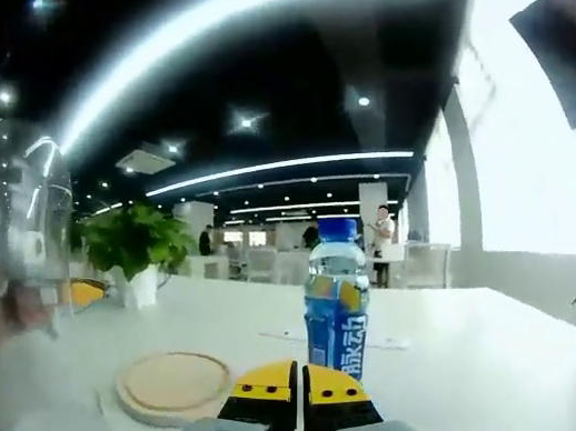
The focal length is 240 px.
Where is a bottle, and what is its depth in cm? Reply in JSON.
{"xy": [336, 298], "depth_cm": 22.0}
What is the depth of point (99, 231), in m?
0.424
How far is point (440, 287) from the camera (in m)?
1.927
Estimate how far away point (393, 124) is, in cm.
298.7
